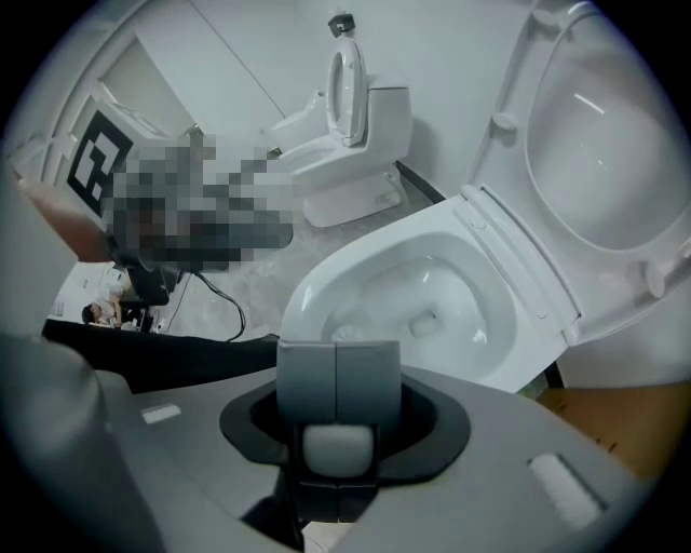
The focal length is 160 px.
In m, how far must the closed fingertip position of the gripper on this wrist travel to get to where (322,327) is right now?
0.23

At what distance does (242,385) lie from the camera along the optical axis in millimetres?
63

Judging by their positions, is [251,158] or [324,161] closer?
[324,161]

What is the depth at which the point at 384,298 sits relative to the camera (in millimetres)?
419

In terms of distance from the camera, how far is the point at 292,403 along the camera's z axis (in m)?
0.06

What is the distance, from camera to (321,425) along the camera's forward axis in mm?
60

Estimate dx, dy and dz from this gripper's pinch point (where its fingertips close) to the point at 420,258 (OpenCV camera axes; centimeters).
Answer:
(18.3, -10.1, 25.1)

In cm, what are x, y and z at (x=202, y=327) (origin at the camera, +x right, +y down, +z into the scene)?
(-95.2, 32.4, 87.1)

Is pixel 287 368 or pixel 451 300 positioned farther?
pixel 451 300

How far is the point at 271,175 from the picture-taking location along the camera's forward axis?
72.0 cm

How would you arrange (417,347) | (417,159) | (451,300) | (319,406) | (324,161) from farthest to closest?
1. (417,159)
2. (324,161)
3. (417,347)
4. (451,300)
5. (319,406)

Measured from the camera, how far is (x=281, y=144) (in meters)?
1.22

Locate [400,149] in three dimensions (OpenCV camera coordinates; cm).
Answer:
(23.6, -55.5, 57.1)

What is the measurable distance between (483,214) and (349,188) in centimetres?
65.4

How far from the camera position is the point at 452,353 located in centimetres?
34.2

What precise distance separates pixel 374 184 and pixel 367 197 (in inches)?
3.06

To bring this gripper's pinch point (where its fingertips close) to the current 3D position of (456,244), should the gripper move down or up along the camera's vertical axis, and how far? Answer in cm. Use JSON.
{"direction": "up", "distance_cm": 12.2}

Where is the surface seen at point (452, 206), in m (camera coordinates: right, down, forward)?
(0.229, -0.154, 0.293)

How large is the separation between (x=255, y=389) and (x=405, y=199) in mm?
557

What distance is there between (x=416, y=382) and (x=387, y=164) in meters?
0.83

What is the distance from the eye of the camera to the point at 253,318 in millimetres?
805

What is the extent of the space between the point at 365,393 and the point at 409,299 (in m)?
0.41

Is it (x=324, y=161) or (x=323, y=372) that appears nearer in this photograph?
(x=323, y=372)

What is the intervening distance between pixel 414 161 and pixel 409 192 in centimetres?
19.1

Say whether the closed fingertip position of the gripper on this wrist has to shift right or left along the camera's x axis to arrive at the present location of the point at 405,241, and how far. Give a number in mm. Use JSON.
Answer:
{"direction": "right", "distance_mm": 122}

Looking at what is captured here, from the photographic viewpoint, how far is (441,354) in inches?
14.70

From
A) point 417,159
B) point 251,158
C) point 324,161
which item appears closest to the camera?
point 324,161
